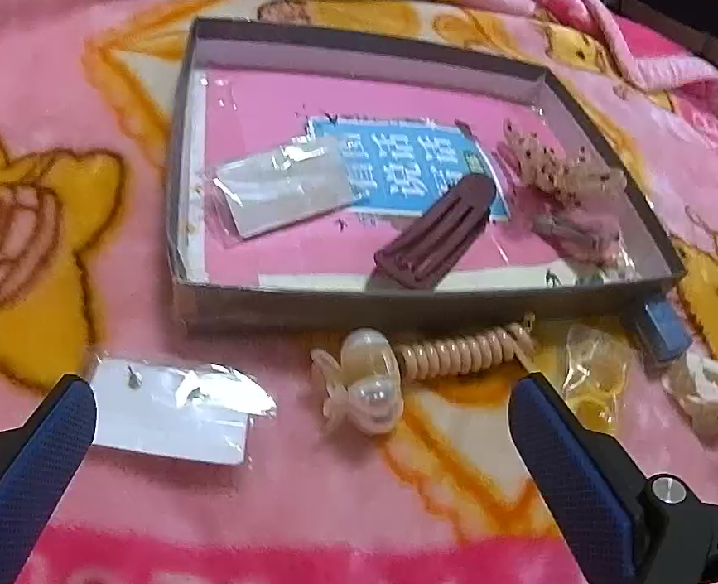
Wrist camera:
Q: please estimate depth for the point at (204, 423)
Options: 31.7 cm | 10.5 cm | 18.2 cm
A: 18.2 cm
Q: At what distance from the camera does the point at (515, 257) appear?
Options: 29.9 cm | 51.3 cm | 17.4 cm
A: 29.9 cm
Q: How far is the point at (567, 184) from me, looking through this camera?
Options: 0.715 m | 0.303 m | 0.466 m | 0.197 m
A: 0.303 m
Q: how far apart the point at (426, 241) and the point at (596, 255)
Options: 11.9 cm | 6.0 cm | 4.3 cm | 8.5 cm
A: 11.9 cm
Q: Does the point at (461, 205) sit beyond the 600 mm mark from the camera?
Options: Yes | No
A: No
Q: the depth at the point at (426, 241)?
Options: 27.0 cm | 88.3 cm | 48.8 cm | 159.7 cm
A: 27.0 cm
